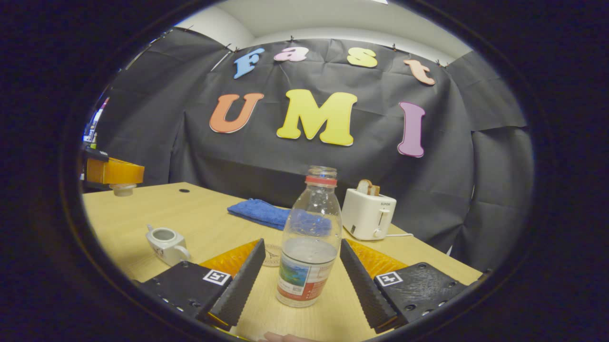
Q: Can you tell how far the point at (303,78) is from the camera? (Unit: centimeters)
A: 71.1 cm
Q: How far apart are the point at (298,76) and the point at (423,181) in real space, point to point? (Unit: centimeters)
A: 91.9 cm
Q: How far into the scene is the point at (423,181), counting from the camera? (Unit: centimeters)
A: 57.8 cm
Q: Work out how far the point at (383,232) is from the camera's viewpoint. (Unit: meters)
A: 0.425 m
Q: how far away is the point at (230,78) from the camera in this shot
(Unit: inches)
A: 32.4 in
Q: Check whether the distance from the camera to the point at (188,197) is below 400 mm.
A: no
